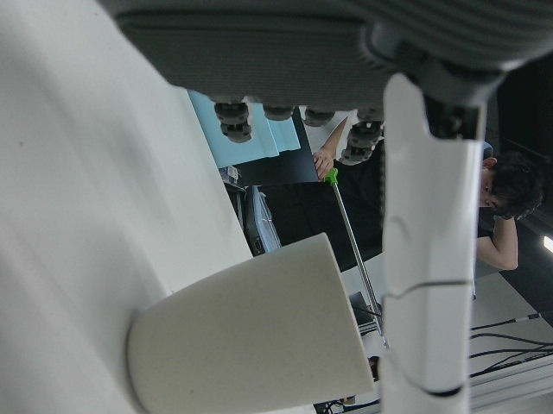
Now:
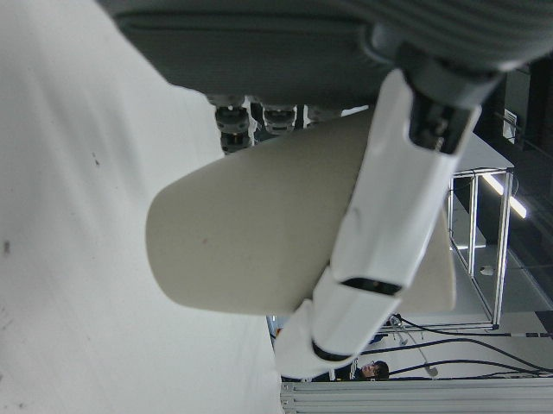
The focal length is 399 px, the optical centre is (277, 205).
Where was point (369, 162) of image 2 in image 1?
moved
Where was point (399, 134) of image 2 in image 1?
moved
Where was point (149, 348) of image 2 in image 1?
out of view
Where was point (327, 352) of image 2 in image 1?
on the gripper
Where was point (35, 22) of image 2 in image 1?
[110, 188]
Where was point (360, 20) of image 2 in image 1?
on the gripper
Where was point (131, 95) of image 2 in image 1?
[175, 211]
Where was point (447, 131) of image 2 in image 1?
on the gripper
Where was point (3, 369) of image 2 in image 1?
out of view
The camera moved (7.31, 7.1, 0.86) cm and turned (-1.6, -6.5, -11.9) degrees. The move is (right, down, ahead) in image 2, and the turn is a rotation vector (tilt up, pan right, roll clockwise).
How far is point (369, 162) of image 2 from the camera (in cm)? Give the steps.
Match in image 1: it moved, so can't triangulate
Depth by eye ≈ 8.0 cm
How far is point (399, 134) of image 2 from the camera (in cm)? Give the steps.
Match in image 1: it moved, so can't triangulate
Depth by eye ≈ 7.3 cm
